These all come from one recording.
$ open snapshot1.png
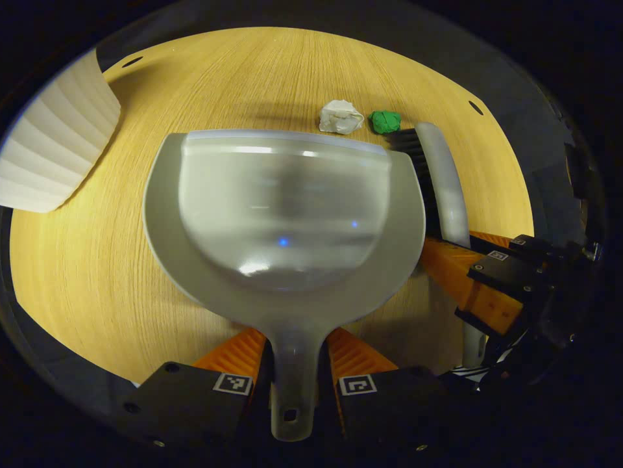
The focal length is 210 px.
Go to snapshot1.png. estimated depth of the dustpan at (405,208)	0.168 m
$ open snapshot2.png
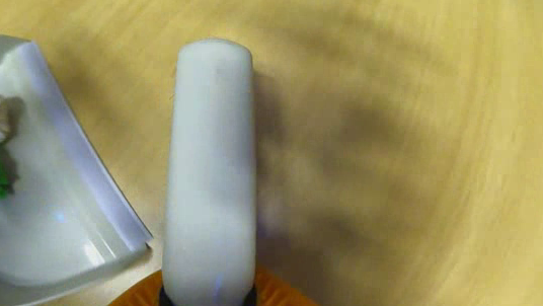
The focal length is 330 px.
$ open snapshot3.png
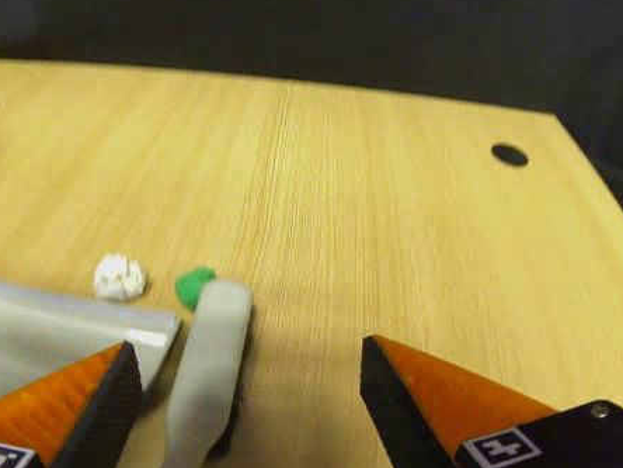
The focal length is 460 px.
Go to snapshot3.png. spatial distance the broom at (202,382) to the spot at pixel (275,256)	0.160 m
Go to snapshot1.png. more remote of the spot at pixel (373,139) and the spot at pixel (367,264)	the spot at pixel (373,139)
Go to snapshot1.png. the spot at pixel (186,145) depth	0.151 m
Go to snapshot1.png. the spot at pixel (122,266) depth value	0.150 m
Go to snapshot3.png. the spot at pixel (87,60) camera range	0.564 m
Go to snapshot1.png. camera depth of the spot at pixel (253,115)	0.205 m
